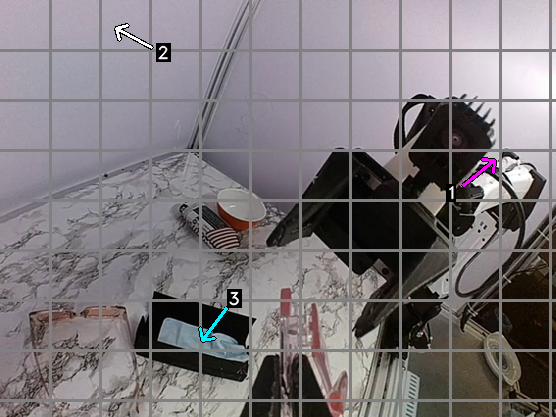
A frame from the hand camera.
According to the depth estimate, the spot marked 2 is 42 cm from the camera.
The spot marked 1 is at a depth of 59 cm.
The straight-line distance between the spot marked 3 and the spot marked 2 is 58 cm.
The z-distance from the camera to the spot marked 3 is 40 cm.
